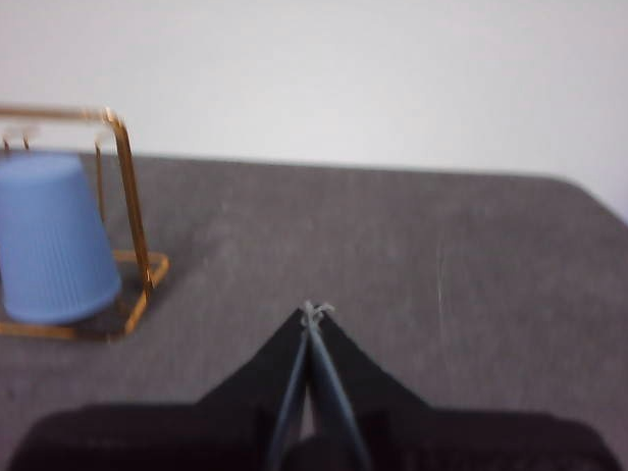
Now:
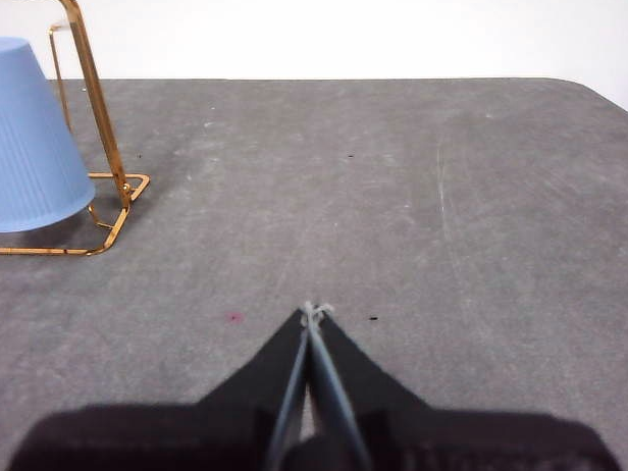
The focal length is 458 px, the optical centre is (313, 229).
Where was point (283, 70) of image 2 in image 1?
[298, 156]
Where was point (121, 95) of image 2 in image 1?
[147, 173]
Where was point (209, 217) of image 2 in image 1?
[222, 304]
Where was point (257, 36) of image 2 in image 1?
[276, 125]
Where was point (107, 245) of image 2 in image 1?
[127, 329]
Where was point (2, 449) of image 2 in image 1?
out of view
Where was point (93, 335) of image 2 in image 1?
hidden
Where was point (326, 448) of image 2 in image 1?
on the gripper
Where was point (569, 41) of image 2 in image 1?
[565, 144]
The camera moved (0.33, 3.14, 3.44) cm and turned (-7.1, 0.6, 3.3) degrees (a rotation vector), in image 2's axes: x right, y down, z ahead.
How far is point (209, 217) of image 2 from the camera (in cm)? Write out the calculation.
Same point in image 1: (222, 304)
Lens distortion: small
Corrected for the turn = (222, 304) rotated by (7.1, -0.6, -3.3) degrees = (221, 252)
Parallax in y = 252 − 217 = 35 px
Pixels from centre = 252 − 229 = 23 px
Depth = (focal length × move down − pixels from centre × move ahead) / parallax = (458 × 3.14 − 23 × 3.44) / 35 = (1438.12 − 79.12) / 35 = 1359 / 35 = 38.8 cm
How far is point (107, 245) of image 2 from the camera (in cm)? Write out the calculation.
Same point in image 1: (127, 329)
Lens distortion: small
Corrected for the turn = (127, 329) rotated by (7.1, -0.6, -3.3) degrees = (130, 282)
Parallax in y = 282 − 245 = 37 px
Pixels from centre = 282 − 229 = 53 px
Depth = (focal length × move down − pixels from centre × move ahead) / parallax = (458 × 3.14 − 53 × 3.44) / 37 = (1438.12 − 182.32) / 37 = 1255.8 / 37 = 33.9 cm
